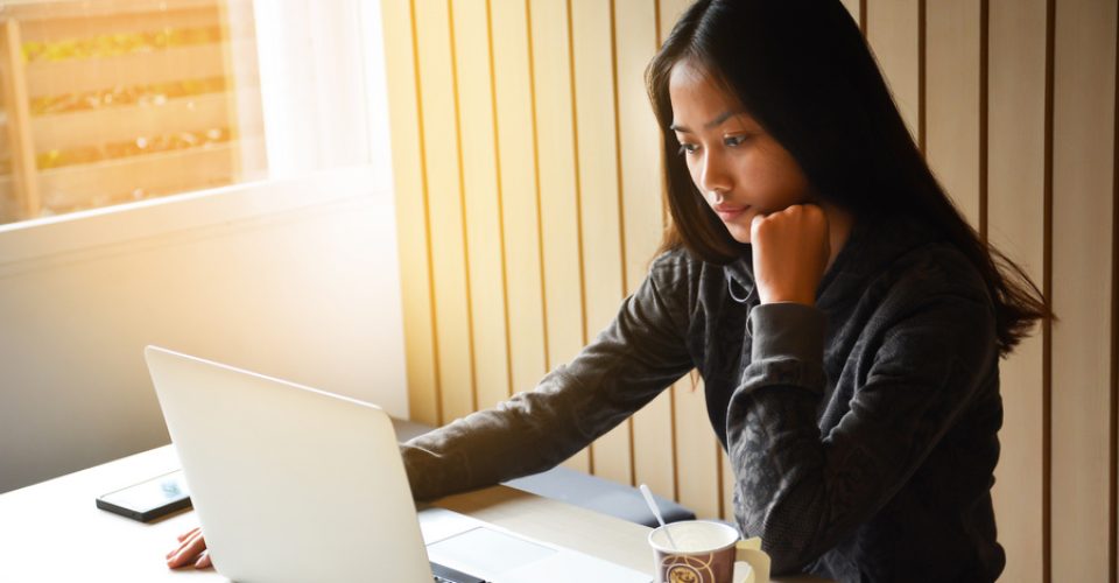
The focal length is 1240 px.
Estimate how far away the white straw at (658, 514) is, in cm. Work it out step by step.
Opposite edges: (641, 484), (676, 551)
Real span parallel to the image plane ~ 7.1 cm
Span in pixels = sqrt((676 - 641)**2 + (551 - 484)**2) = 76 px
Distance = focal length * real span / span in pixels = 1240 * 7.1 / 76 = 115.8 cm
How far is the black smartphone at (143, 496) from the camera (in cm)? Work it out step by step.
Opposite edges: (98, 508), (184, 479)
Real span parallel to the image plane ~ 12.4 cm
Span in pixels = sqrt((184 - 98)**2 + (508 - 479)**2) = 91 px
Distance = focal length * real span / span in pixels = 1240 * 12.4 / 91 = 169.0 cm
